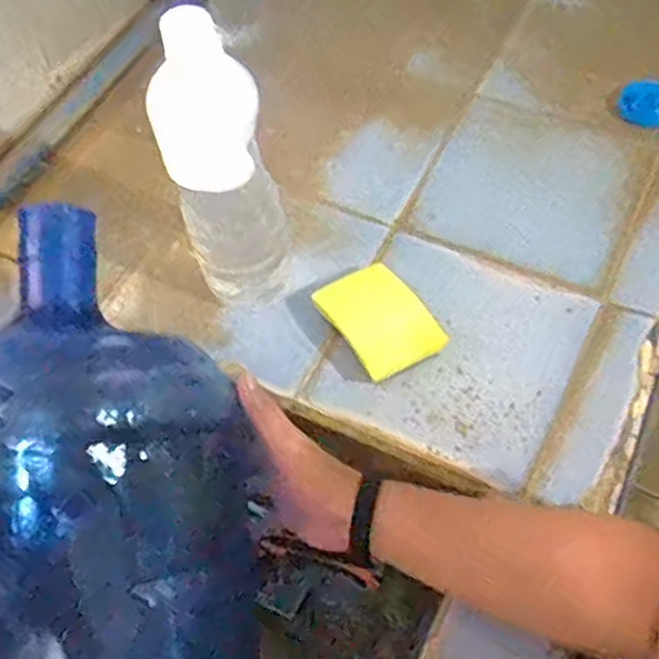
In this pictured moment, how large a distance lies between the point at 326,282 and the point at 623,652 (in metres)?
0.367

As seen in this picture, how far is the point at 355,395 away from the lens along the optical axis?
58.3cm

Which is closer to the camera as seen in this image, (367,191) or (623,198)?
(623,198)

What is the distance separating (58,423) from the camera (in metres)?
0.429

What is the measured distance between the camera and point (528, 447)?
1.810 ft

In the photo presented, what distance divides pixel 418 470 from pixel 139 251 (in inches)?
13.29

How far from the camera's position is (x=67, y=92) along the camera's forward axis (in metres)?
0.769

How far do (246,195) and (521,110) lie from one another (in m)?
0.375

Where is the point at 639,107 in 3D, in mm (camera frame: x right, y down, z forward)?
(315, -225, 728)

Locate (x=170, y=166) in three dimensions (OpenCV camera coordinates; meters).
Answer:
(-0.109, -0.112, 0.497)

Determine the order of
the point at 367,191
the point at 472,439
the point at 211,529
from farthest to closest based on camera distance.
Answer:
the point at 367,191 → the point at 472,439 → the point at 211,529

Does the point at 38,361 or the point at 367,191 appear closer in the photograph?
the point at 38,361

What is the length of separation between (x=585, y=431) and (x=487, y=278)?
159 millimetres

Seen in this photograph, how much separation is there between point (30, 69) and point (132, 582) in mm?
532

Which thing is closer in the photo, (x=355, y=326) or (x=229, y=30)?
(x=355, y=326)

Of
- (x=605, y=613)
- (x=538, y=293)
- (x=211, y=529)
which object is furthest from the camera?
(x=538, y=293)

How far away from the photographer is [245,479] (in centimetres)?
48.1

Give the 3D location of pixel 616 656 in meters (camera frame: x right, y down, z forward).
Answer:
(0.167, 0.191, 0.410)

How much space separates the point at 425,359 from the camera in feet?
1.945

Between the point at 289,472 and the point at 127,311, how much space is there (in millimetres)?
259

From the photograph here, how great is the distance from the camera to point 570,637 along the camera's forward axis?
42.2 cm

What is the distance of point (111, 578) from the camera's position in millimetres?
436

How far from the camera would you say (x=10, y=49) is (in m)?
0.696
